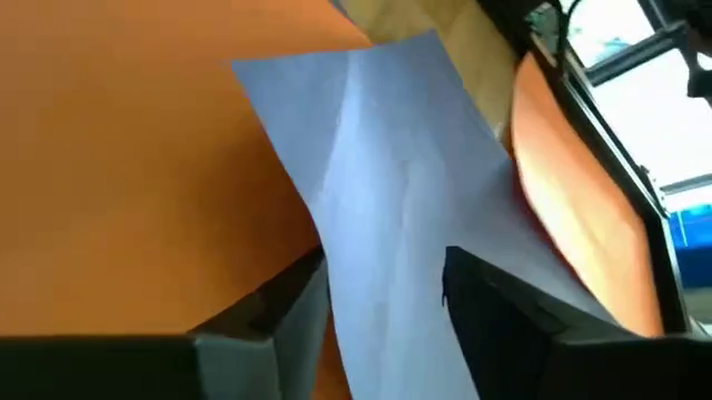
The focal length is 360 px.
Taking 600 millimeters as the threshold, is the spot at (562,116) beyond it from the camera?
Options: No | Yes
No

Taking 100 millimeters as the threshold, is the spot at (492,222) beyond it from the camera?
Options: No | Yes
Yes

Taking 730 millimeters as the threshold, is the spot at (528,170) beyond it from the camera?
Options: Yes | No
No

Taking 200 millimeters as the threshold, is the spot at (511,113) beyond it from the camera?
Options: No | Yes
Yes

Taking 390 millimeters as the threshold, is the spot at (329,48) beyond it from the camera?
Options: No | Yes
No

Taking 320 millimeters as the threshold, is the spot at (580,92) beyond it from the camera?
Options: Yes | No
Yes

